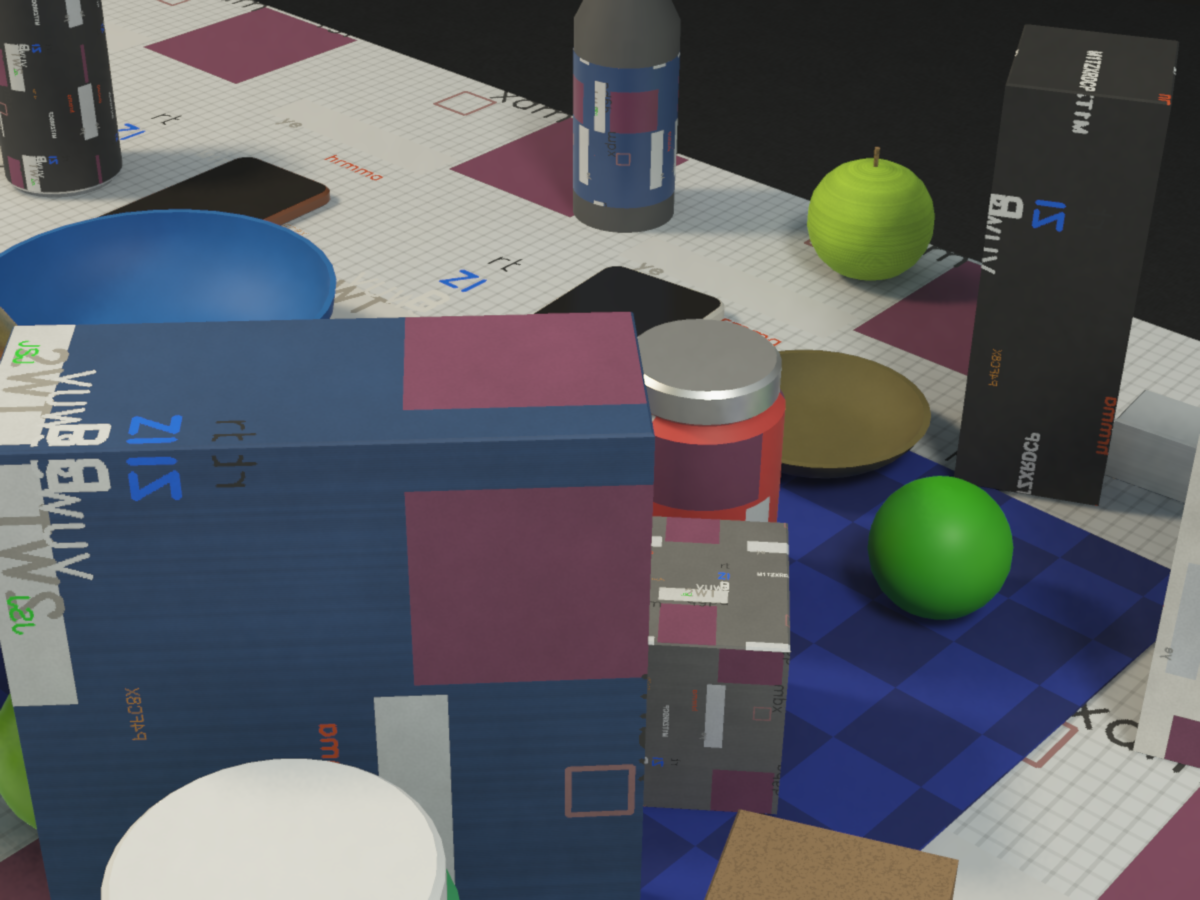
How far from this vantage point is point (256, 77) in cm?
125.7

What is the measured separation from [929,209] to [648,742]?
1.415 ft

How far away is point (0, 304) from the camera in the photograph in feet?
3.065

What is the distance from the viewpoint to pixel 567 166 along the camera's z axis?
114.6 centimetres

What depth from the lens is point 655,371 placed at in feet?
2.380

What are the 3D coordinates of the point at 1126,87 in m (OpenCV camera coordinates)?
(0.206, -0.142, 0.760)

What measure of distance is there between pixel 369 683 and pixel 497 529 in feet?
0.196

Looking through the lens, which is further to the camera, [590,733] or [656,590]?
[656,590]

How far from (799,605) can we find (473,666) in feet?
0.956

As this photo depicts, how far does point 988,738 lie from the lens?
2.360 ft

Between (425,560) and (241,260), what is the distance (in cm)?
51.6

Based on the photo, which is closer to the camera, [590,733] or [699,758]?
[590,733]

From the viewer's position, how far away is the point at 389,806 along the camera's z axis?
469mm

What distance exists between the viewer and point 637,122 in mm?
1038

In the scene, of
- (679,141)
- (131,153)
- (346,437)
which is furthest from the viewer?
(679,141)

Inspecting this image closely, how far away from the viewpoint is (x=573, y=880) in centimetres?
56.3

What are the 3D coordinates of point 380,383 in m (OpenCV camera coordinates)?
(-0.057, -0.017, 0.502)
